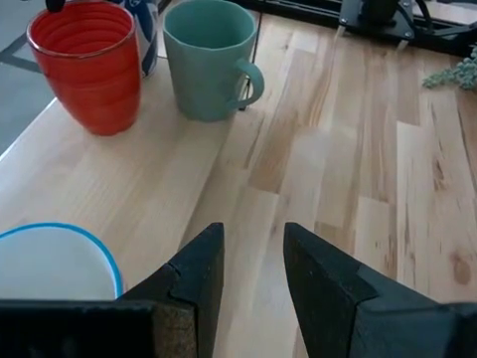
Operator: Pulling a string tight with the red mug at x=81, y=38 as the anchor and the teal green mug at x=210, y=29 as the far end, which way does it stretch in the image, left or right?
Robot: Right.
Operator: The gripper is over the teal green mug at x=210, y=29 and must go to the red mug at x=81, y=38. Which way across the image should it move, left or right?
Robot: Left.
